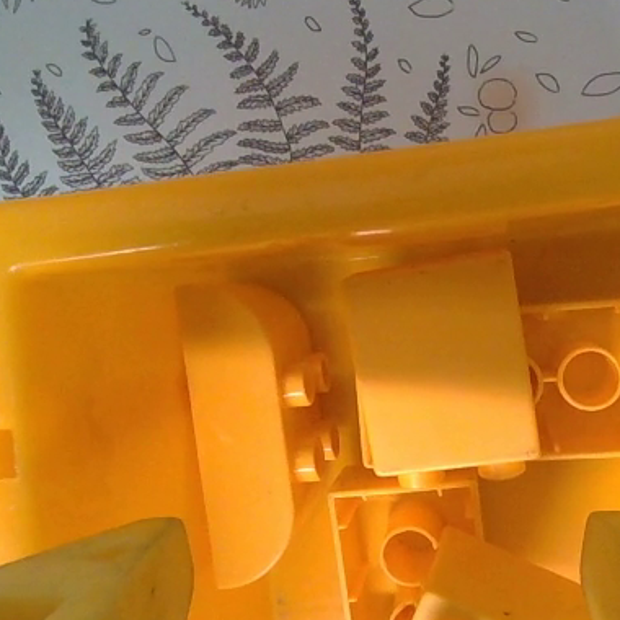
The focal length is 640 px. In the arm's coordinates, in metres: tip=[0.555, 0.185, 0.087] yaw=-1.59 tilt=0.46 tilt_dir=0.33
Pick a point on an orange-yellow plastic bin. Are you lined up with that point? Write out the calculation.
Orange-yellow plastic bin: at (66, 237)
Where the gripper would land: (412, 481)
Gap right in the picture ~ -0.042 m
Gap up in the picture ~ 0.045 m
Picture right, in the arm's axes = (cos(yaw), sin(yaw)) = (cos(-1.59), sin(-1.59)) = (-0.019, -1.000)
Picture up, in the arm's axes = (-sin(yaw), cos(yaw)) = (1.000, -0.019)
Move = gap right * picture right + gap up * picture up = -0.042 * (-0.019, -1.000) + 0.045 * (1.000, -0.019) = (0.046, 0.041) m
Target = tip + move = (0.555, 0.185) + (0.046, 0.041) = (0.601, 0.226) m
Distance to move = sqrt(0.046**2 + 0.041**2) = 0.062 m
Lined up (within 0.02 m)? 0.062 >= 0.02, so no
